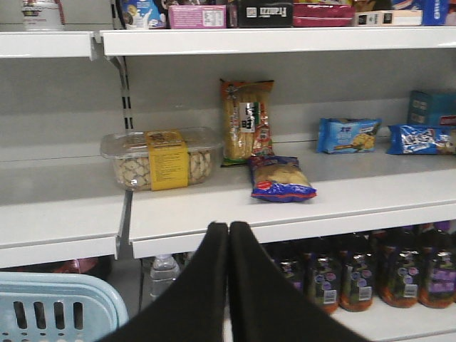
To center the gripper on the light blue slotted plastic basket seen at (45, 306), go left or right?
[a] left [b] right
[a] left
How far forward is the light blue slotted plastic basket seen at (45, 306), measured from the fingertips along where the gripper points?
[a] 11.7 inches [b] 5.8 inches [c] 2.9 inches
[b] 5.8 inches
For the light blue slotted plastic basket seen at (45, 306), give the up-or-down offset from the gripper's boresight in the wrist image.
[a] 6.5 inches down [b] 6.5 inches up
[a] 6.5 inches down
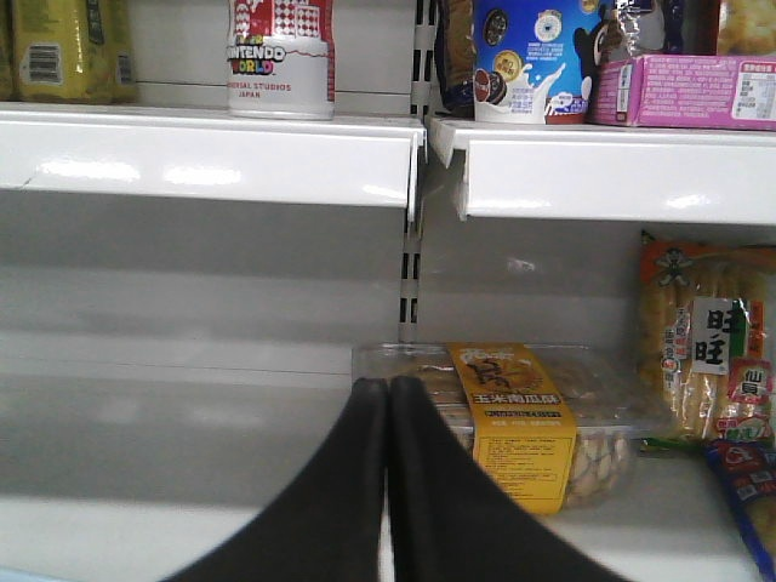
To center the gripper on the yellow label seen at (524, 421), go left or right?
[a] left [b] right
[b] right
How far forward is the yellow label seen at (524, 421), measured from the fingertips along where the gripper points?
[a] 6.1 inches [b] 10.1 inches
[b] 10.1 inches
